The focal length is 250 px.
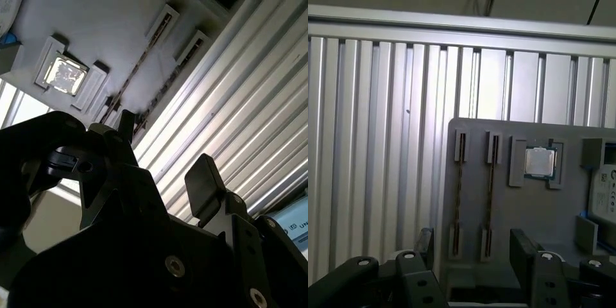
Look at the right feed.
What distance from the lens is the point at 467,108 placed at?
0.985ft

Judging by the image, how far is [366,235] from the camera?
11.74 inches

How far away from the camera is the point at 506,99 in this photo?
0.995ft

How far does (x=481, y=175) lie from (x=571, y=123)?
12.6 cm

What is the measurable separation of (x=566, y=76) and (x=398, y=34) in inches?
8.04

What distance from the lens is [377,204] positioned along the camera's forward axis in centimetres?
29.8

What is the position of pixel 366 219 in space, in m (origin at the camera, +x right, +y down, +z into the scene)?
(-0.114, 0.078, 0.298)

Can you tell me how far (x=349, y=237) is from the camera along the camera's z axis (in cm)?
29.7

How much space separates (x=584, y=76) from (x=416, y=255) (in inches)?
11.60

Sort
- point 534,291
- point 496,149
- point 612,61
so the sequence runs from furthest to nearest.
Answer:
point 612,61 → point 496,149 → point 534,291

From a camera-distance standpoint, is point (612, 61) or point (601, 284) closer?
point (601, 284)

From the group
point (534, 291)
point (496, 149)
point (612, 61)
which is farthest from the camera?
point (612, 61)

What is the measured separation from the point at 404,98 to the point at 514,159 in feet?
0.479

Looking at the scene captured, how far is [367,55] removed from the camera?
292 mm

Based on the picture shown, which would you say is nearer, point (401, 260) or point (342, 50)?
point (401, 260)

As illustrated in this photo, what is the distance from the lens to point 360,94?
0.293 meters

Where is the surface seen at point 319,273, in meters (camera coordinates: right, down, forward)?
(-0.170, 0.142, 0.292)

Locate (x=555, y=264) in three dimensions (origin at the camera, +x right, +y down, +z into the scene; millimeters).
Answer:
(36, 42, 97)

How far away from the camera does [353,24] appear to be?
0.958ft

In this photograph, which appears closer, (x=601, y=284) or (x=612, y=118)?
(x=601, y=284)

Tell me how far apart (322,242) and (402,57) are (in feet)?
0.786

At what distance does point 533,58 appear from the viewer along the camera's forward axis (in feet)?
0.997

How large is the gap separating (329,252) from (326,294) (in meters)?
0.260
